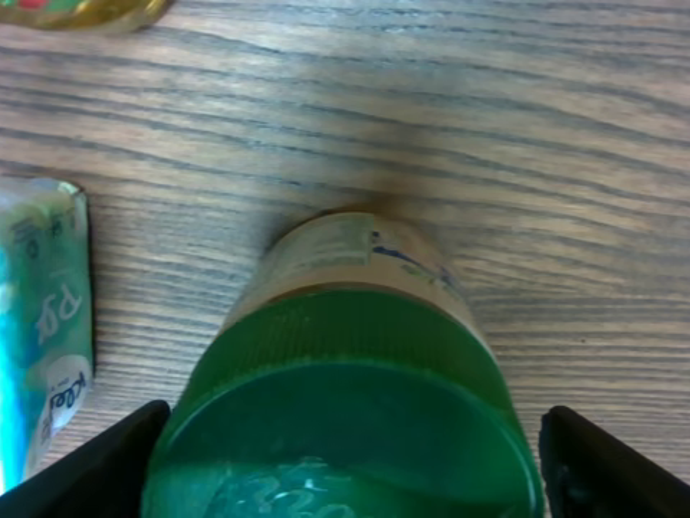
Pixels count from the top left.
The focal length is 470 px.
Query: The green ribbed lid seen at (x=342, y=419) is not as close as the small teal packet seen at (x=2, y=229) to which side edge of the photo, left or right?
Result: left
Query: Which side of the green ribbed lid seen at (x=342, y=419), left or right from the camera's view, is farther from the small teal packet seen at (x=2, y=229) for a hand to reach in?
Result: right
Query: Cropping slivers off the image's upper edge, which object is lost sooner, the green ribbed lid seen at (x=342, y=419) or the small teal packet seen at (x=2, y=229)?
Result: the small teal packet
